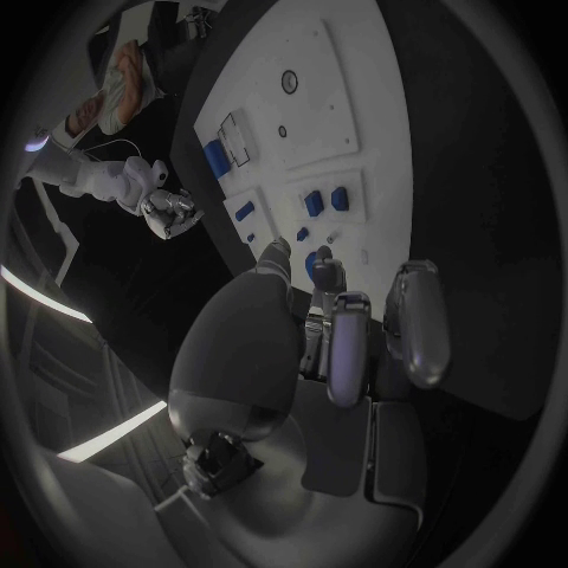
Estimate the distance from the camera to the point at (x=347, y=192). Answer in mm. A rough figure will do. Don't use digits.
One hundred sixty-two millimetres

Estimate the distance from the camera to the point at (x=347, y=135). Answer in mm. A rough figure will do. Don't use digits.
One hundred twenty-three millimetres

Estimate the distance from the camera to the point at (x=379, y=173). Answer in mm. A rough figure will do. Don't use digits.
One hundred thirty-two millimetres

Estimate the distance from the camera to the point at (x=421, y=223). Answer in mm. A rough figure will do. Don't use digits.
One hundred thirty millimetres

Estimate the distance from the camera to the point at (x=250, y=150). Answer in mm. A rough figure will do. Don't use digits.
Two hundred six millimetres

